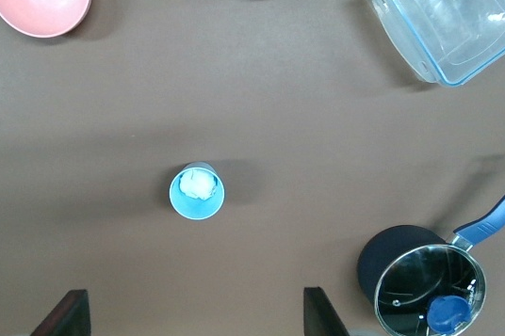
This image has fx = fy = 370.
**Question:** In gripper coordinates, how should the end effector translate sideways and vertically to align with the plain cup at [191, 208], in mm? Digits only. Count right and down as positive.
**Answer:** -30, 56

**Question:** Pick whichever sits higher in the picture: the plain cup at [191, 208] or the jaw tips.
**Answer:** the plain cup at [191, 208]

